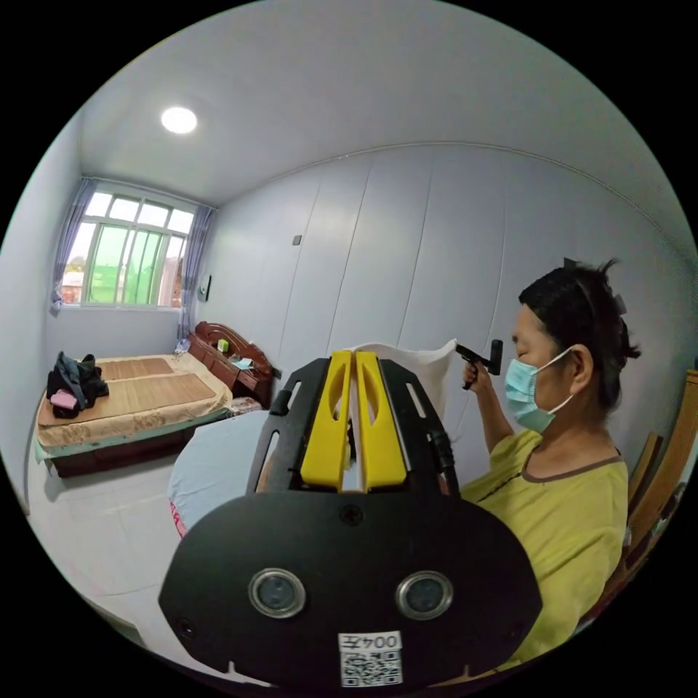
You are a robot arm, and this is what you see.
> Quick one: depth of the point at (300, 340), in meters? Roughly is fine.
Roughly 1.7 m.
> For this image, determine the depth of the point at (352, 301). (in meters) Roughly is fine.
I'd estimate 1.5 m.
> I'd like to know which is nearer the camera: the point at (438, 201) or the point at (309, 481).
The point at (309, 481).
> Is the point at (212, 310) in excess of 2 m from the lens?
Yes
